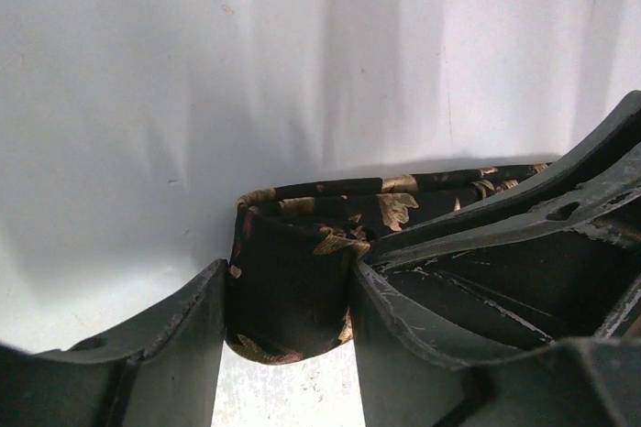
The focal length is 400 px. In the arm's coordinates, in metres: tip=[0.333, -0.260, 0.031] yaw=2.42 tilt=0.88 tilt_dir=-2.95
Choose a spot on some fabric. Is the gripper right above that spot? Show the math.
Fabric: at (295, 320)
Going straight down, the gripper lands at: (287, 267)
Offset right in the picture ≈ -0.012 m (as if seen from straight overhead; perspective puts the point's pixel right of the landing spot)
Offset up in the picture ≈ -0.009 m
Picture right, in the arm's axes = (cos(yaw), sin(yaw)) = (cos(2.42), sin(2.42)) = (-0.751, 0.661)
Picture up, in the arm's axes = (-sin(yaw), cos(yaw)) = (-0.661, -0.751)
Move = offset right * picture right + offset up * picture up = -0.012 * (-0.751, 0.661) + (-0.009) * (-0.661, -0.751) = (0.015, -0.001) m
Goal = tip + move = (0.333, -0.260) + (0.015, -0.001) = (0.348, -0.261) m
Distance to move = sqrt(0.015^2 + (-0.001)^2) = 0.015 m
Lined up (within 0.02 m)? 0.015 < 0.02, so yes
